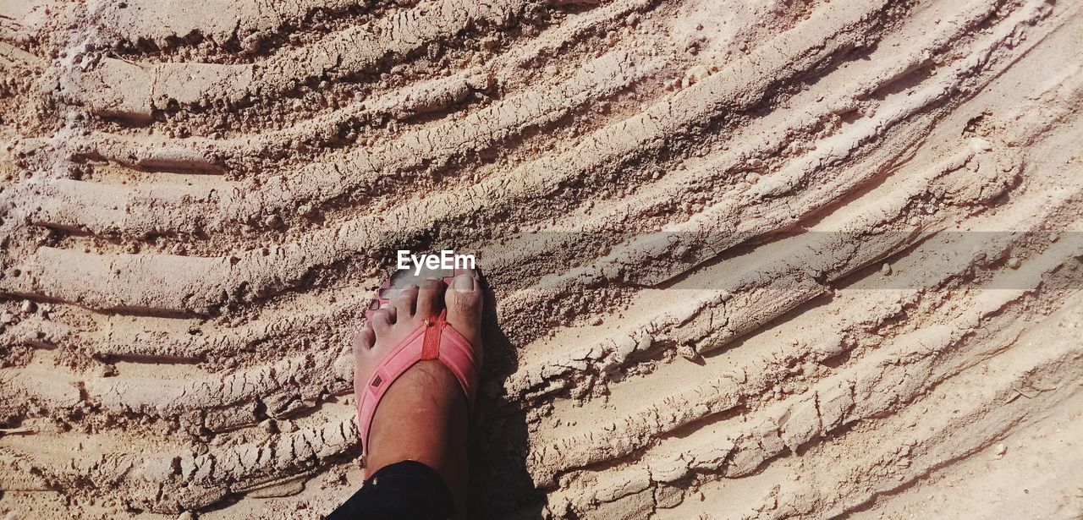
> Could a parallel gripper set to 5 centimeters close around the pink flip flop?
nope
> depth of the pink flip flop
approx. 52.6 centimeters
